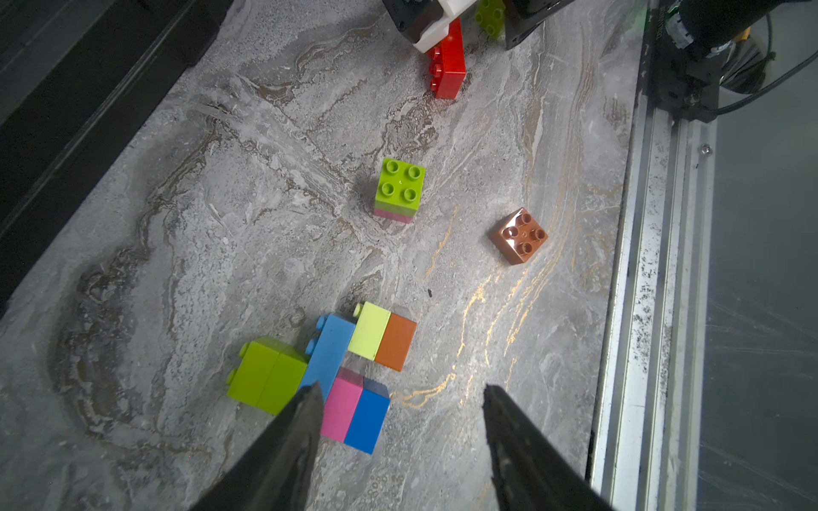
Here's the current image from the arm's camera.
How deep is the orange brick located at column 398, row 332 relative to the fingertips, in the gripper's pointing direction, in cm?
8.2 centimeters
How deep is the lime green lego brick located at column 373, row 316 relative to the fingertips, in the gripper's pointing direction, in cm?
8.6 centimeters
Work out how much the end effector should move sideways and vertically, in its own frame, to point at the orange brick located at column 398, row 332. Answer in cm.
left 0.3 centimeters, down 4.9 centimeters
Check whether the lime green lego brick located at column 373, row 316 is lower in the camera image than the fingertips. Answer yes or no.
no
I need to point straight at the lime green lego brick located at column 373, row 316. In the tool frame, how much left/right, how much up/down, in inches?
left 0.8 inches, down 1.5 inches
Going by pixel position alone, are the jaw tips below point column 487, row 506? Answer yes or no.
no
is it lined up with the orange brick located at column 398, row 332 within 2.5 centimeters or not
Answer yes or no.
no
